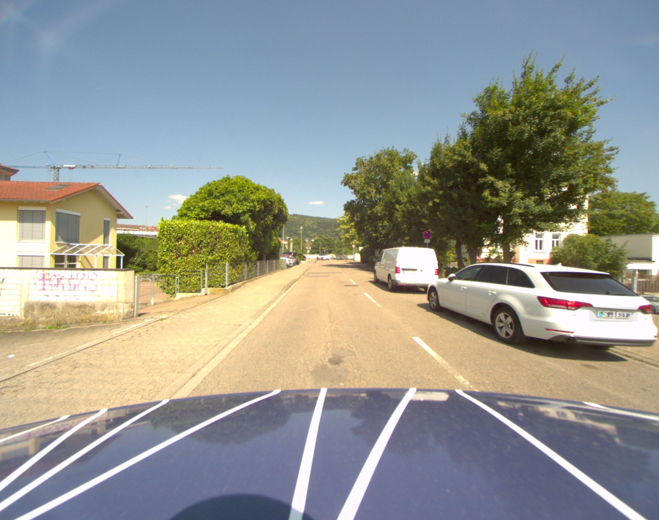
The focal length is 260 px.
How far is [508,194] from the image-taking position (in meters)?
10.1

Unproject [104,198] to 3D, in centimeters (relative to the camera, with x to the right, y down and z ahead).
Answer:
(-1945, -532, 2219)

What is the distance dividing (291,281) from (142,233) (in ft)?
103

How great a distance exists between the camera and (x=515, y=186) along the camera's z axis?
10546mm

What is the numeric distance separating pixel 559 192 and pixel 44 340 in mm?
15591

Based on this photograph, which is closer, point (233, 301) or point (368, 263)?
point (233, 301)

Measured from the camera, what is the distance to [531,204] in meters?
10.1

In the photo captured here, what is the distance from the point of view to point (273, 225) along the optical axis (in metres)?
17.3

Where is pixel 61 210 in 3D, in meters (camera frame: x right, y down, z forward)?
(-19.67, -3.65, 18.81)

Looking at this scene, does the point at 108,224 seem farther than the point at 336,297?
Yes

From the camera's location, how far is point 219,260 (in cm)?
1014

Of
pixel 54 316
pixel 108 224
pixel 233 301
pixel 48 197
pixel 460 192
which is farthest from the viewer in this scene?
pixel 108 224

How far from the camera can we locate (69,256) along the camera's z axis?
1817 cm

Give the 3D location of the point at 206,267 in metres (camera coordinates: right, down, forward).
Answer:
(-4.78, 0.28, 10.10)

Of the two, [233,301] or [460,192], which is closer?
[233,301]

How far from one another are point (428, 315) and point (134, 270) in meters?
29.6

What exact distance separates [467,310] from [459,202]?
25.8 feet

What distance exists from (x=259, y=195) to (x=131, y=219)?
1940cm

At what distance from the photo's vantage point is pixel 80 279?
19.1 ft

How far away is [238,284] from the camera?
11964mm

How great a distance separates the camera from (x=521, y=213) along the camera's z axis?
32.5 ft

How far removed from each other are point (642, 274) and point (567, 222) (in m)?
33.5

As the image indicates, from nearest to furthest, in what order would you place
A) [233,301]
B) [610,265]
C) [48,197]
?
[233,301]
[48,197]
[610,265]
